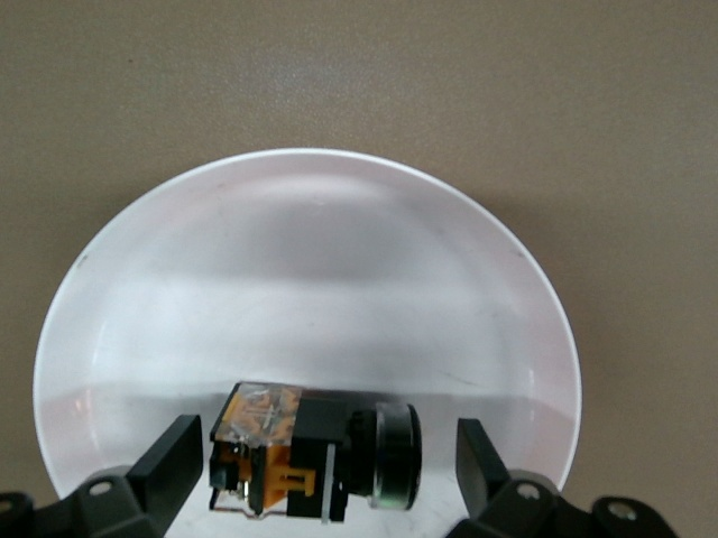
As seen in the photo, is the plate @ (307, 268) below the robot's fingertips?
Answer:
No.
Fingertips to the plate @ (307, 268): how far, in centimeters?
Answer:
About 6.2 centimeters straight-line.
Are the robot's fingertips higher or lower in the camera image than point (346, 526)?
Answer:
The robot's fingertips are higher in the camera image.
